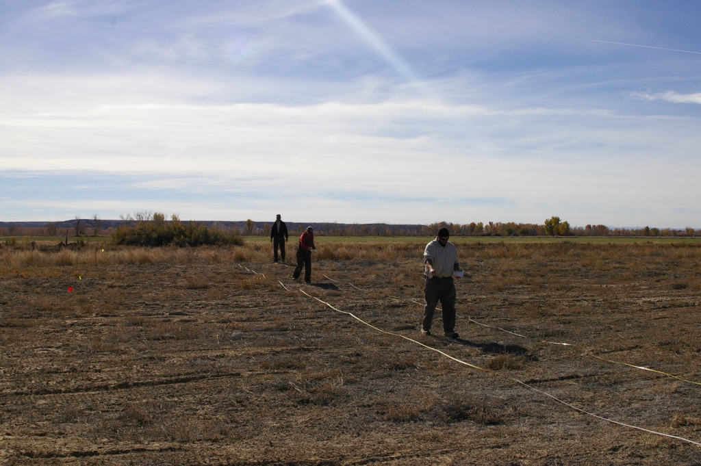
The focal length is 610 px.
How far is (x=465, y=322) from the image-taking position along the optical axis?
11688mm

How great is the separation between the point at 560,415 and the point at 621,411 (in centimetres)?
67

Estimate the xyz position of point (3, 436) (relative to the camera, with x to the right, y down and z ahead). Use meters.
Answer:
(-3.00, 1.76, 5.25)

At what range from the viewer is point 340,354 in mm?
8734

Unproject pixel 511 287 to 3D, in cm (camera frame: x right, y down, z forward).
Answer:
(486, 163, 1833)

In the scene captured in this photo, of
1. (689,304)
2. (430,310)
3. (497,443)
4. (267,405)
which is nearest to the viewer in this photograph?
(497,443)

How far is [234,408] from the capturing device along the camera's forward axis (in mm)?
6168

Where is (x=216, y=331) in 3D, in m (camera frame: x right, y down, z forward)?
(-2.33, 1.72, 10.59)

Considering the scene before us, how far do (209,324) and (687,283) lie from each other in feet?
49.4

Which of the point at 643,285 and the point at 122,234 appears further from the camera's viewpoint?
the point at 122,234

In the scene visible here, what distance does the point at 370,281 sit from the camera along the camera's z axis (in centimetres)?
1939

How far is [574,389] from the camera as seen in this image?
6.98 m

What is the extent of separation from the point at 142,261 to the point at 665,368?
22179 millimetres

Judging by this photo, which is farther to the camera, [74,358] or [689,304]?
[689,304]

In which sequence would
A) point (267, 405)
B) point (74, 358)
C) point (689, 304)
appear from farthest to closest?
point (689, 304)
point (74, 358)
point (267, 405)

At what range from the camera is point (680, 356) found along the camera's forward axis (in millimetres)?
8656

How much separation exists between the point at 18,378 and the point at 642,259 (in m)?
30.6

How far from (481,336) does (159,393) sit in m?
5.61

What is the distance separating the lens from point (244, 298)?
594 inches

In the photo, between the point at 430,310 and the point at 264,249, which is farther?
the point at 264,249

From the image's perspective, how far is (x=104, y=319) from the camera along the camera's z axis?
1187 cm

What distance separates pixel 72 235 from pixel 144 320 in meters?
63.5

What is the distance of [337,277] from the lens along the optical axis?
68.3ft
